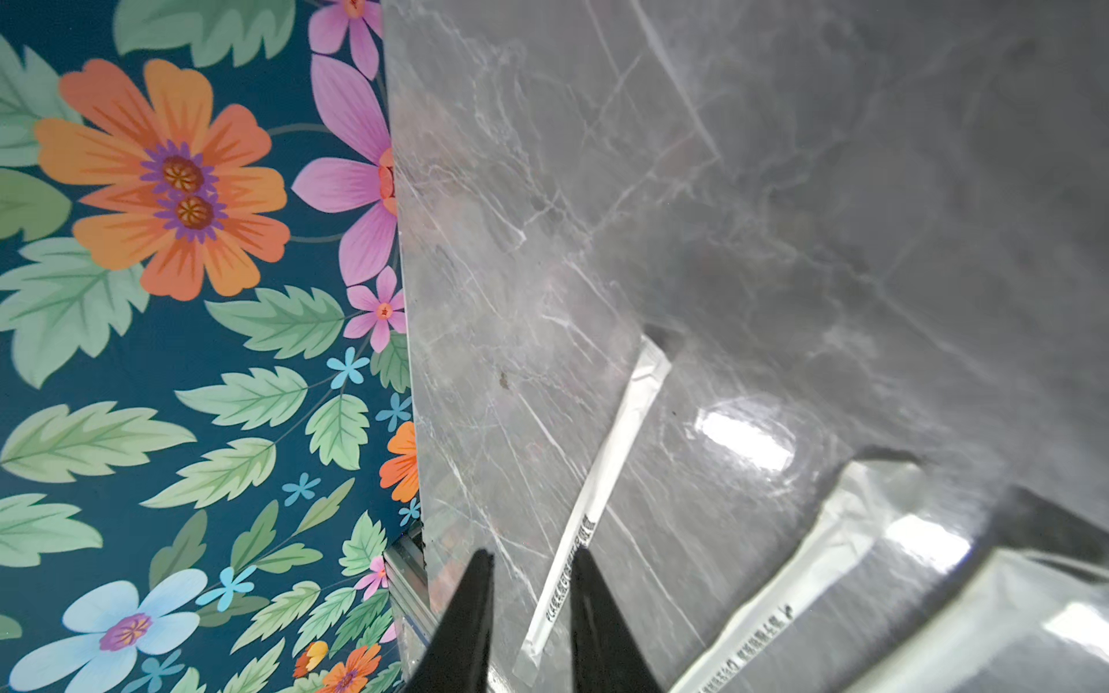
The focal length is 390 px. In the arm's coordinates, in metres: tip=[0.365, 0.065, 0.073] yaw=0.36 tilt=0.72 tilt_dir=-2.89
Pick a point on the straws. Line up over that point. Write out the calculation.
Straws: pixel (607, 463)
Spot straight below the gripper: (646, 450)
Error right in the image ≈ -0.016 m
Error up in the image ≈ -0.013 m
Image right, in the arm's axes = (cos(yaw), sin(yaw)) = (cos(0.36), sin(0.36)) = (0.936, 0.352)
Image up, in the arm's axes = (-sin(yaw), cos(yaw)) = (-0.352, 0.936)
Move = error right × image right + error up × image up = -0.016 × (0.936, 0.352) + (-0.013) × (-0.352, 0.936) = (-0.010, -0.018) m
Target = tip + move = (0.365, 0.065) + (-0.010, -0.018) = (0.355, 0.047) m
Distance to move = √((-0.010)² + (-0.018)²) = 0.021 m
Lined up before moving (within 0.02 m)? 0.021 ≥ 0.02, so no
